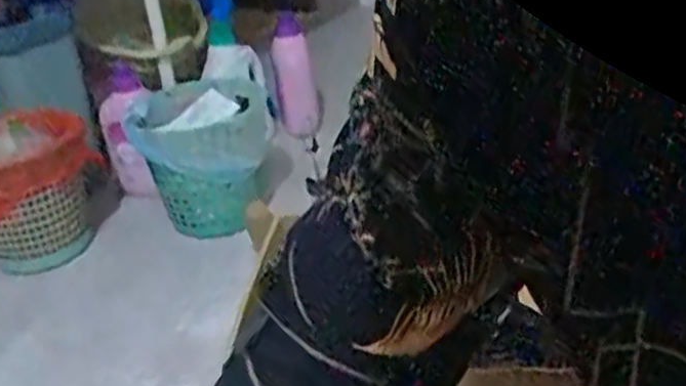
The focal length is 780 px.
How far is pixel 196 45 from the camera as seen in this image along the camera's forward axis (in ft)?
5.066

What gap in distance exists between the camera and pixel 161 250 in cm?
133.8

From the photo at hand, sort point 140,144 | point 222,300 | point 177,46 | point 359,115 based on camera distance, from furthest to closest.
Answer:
point 177,46
point 140,144
point 222,300
point 359,115

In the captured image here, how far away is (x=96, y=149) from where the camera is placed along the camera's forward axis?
1.429 meters

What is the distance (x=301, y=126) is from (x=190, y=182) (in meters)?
0.369

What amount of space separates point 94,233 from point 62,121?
0.212 m

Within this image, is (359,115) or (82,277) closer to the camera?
(359,115)

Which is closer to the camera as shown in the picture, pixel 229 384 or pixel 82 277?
pixel 229 384

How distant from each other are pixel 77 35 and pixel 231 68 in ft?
0.966

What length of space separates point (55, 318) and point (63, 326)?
23 mm

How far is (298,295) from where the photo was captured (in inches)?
12.03

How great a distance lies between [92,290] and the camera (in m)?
1.279

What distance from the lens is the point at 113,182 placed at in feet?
4.729

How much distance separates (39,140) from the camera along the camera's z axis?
1.333 metres

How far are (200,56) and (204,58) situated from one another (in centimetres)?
1.0

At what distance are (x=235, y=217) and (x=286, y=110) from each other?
1.117 feet

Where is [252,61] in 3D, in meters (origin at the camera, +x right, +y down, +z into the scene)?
(-0.179, -0.260, 1.549)

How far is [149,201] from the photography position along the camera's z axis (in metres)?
1.392

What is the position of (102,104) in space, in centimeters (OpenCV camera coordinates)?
(-44.1, -16.1, 143.1)

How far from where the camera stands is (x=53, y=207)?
132.8cm

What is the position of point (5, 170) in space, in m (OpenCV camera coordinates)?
(-0.530, -0.035, 1.227)

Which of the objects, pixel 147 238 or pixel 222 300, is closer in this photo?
pixel 222 300

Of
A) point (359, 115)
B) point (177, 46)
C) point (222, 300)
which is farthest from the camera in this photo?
point (177, 46)
